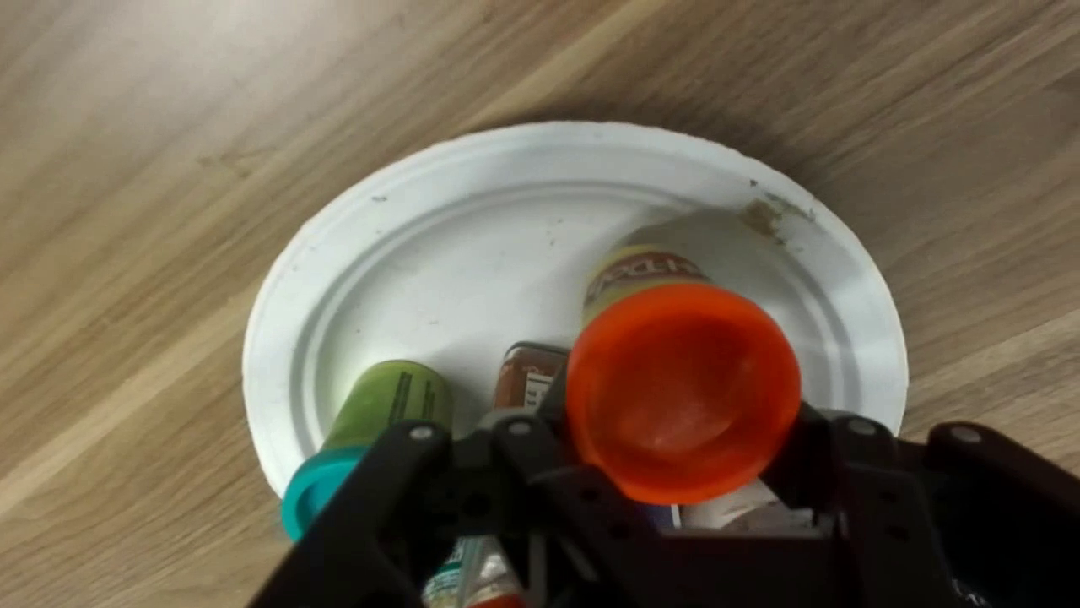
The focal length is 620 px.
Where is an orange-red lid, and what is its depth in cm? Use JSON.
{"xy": [684, 368], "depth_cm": 14.1}
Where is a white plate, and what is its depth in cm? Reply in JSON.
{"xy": [429, 273], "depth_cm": 19.9}
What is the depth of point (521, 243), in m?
0.192
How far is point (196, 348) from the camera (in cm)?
22.3
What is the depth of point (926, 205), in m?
0.182
